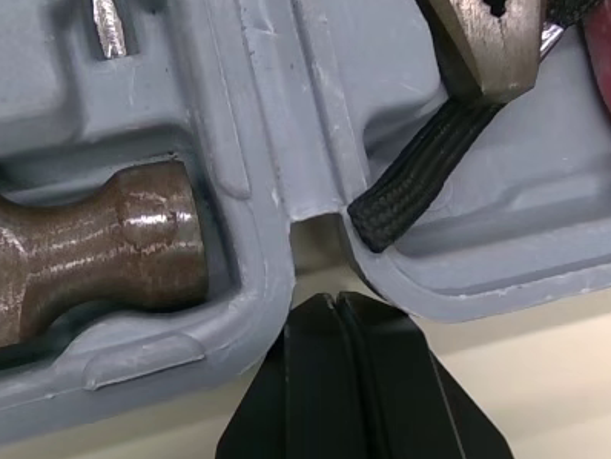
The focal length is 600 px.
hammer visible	yes
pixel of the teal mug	not found
